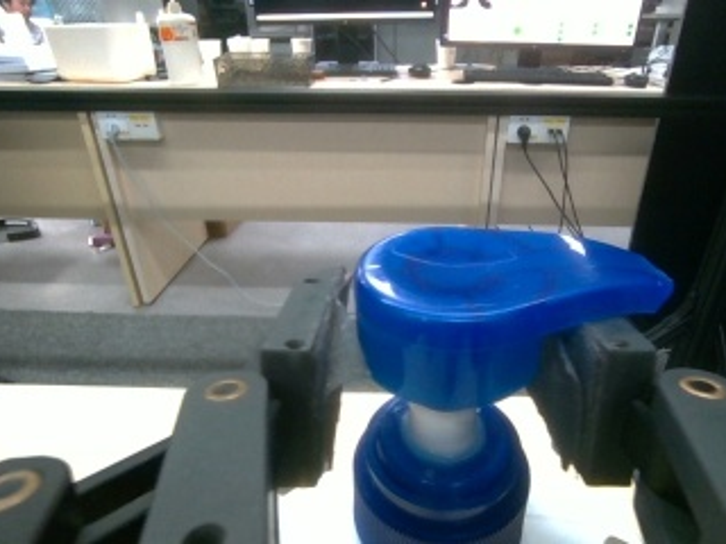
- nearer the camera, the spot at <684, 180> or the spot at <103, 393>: The spot at <103, 393>.
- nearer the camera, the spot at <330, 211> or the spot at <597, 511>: The spot at <597, 511>.
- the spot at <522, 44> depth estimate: 1.49m.
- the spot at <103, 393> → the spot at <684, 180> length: 1.15m.
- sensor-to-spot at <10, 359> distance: 1.54m.
